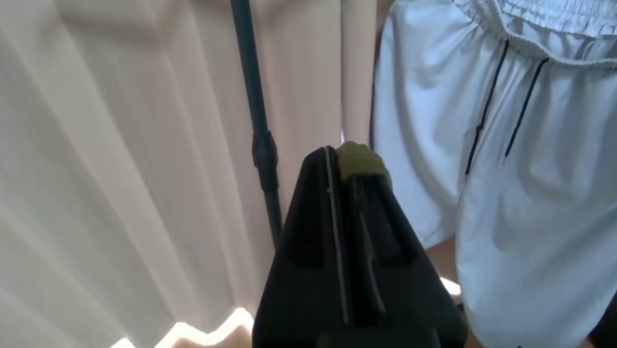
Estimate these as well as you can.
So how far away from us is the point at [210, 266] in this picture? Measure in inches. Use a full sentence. The point at [210, 266] has a depth from the camera of 36.5in.
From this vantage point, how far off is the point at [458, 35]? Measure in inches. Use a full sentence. The range from the camera to the point at [458, 35] is 20.1in.
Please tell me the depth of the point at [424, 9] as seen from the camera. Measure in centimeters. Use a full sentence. The distance from the camera to the point at [424, 9] is 52.3cm.
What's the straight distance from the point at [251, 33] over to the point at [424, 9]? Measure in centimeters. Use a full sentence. The point at [251, 33] and the point at [424, 9] are 29.0cm apart.
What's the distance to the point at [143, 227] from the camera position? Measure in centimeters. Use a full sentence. The depth of the point at [143, 227] is 76.4cm.
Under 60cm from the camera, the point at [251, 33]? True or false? True.
